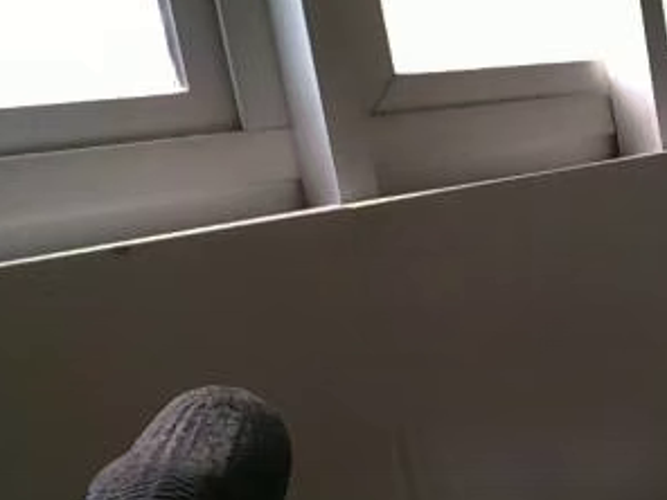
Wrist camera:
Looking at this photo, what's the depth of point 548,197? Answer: About 36.5 centimeters
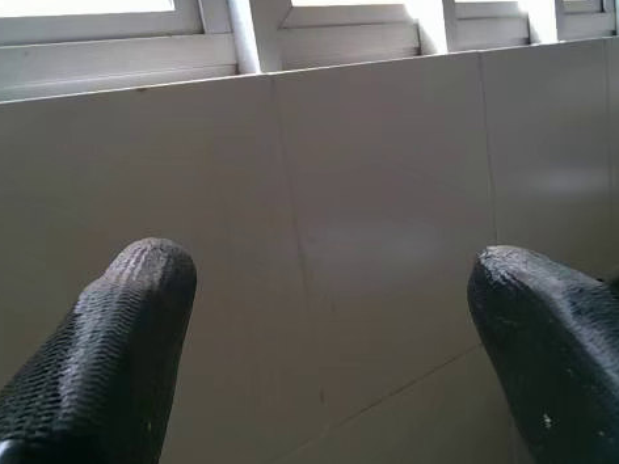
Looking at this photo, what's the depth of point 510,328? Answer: About 8.8 centimeters
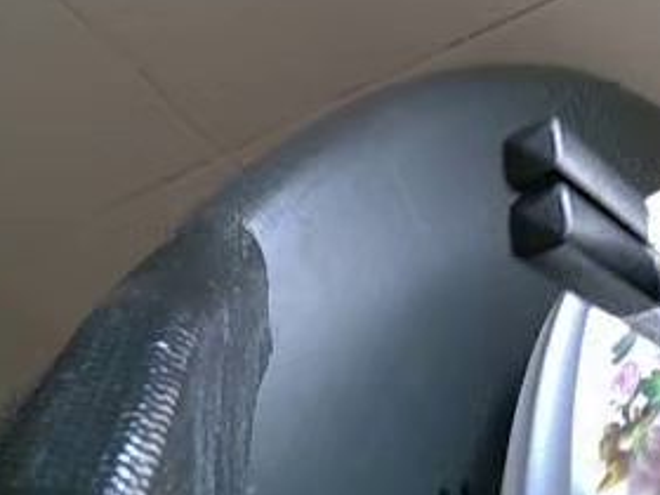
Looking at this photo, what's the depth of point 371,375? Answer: About 18.4 centimeters
